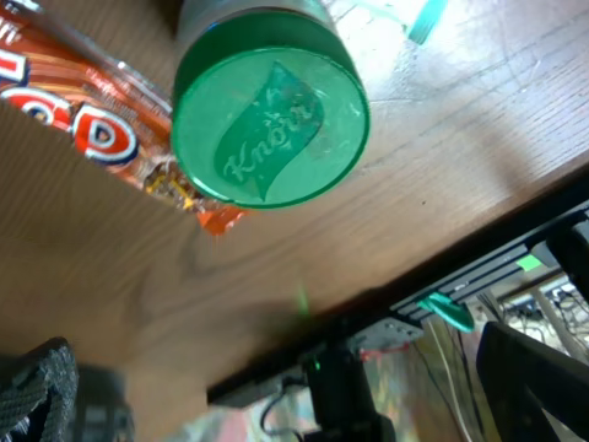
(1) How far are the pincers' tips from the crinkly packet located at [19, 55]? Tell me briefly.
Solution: Around 6.1 inches to the crinkly packet.
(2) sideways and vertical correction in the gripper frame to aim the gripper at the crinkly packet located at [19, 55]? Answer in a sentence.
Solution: Go 3.9 inches left and 2.6 inches up.
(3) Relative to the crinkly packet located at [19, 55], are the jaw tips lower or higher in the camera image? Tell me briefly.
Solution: In the camera image, the jaw tips appear lower than the crinkly packet located at [19, 55].
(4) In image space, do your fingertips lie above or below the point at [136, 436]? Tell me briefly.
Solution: The fingertips appear above the point at [136, 436] in the picture.
